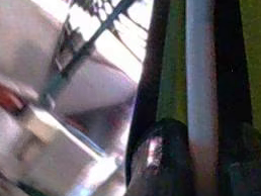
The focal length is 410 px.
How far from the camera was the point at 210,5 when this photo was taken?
0.090 m

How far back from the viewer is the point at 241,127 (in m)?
0.082

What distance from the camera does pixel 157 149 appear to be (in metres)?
0.076

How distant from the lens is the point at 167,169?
0.070 m

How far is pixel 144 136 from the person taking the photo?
0.086 m

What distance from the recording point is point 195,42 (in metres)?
0.087

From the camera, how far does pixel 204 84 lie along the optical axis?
0.084 metres

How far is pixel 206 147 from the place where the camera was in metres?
0.079

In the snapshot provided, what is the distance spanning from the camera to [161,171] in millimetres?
69
